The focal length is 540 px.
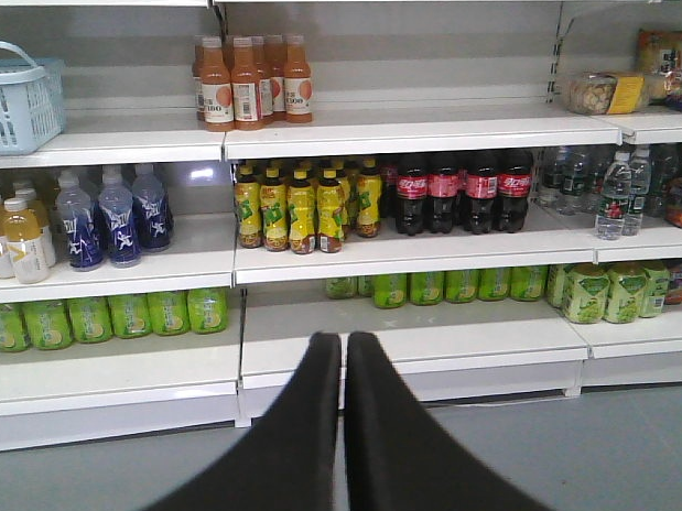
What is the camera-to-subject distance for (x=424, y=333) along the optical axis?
4.799ft

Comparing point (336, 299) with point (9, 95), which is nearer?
point (9, 95)

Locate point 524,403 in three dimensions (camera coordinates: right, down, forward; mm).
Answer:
(477, 385, 1434)

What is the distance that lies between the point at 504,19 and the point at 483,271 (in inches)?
26.99

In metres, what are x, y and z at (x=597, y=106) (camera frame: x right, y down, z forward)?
(0.636, -0.371, 1.344)

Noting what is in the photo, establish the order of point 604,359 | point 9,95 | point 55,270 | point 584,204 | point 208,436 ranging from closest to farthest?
point 9,95 < point 55,270 < point 208,436 < point 604,359 < point 584,204

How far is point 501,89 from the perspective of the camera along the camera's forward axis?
1.499m

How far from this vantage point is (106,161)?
1100 millimetres

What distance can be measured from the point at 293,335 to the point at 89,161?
25.81 inches

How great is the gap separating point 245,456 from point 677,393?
1.699m

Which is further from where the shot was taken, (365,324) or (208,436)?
(365,324)

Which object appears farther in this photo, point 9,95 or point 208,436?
point 208,436

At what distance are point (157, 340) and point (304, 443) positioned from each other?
57.19 inches

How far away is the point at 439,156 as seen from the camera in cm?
137.2

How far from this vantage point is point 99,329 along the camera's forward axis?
1.420m

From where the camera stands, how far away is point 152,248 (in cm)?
134.6

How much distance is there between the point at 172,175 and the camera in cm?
149.3

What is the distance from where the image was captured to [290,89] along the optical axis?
1277mm

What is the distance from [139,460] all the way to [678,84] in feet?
5.421

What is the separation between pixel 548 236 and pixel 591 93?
14.52 inches

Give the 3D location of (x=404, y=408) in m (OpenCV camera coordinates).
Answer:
(0.010, 0.024, 0.086)

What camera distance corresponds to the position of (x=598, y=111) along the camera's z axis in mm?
1353

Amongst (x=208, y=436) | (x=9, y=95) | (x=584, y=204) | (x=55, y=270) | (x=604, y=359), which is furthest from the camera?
(x=584, y=204)
